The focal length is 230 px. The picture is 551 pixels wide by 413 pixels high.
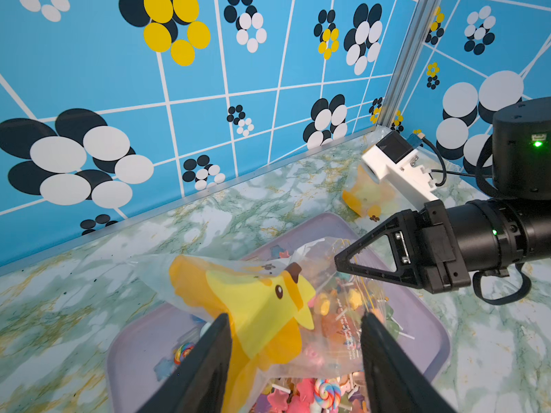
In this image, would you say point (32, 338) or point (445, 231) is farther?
point (32, 338)

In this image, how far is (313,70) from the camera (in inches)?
19.03

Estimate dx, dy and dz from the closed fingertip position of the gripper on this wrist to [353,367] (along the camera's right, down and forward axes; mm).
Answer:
(71, 102, 133)

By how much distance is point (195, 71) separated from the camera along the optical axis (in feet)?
1.207

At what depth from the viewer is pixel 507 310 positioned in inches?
13.78

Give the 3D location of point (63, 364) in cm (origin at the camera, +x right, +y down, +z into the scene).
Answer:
(-25.0, 17.4, 30.4)

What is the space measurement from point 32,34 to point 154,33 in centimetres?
12.2

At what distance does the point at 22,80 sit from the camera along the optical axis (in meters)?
0.283

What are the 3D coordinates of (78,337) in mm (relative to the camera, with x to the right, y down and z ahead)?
(-248, 154, 321)

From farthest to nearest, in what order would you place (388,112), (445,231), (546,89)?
(388,112) > (546,89) > (445,231)

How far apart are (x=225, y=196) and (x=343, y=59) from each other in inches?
15.50

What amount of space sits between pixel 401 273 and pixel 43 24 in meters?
0.449

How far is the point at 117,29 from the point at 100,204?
264 mm

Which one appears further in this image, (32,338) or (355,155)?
(355,155)

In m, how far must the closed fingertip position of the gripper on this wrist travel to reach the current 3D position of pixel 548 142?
0.203

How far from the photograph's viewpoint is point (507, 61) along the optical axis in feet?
1.447

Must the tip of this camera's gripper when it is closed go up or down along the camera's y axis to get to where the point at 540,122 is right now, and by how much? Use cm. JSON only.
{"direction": "up", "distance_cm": 9.9}

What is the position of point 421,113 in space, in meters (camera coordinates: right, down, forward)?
(0.424, -0.253, 0.630)

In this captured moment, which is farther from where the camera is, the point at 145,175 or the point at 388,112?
the point at 388,112

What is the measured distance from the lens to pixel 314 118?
57.1 cm

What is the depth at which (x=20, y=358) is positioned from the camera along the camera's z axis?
1.008 ft

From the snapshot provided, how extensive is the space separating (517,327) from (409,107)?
55.4 centimetres

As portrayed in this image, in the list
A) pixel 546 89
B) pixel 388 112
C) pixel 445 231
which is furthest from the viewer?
pixel 388 112

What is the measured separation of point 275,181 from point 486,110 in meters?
0.521

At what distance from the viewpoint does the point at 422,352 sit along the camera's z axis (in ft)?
1.024

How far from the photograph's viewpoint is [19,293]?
1.155 feet

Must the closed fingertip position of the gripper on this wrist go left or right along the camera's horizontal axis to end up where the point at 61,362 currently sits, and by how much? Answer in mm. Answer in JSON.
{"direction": "left", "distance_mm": 260}
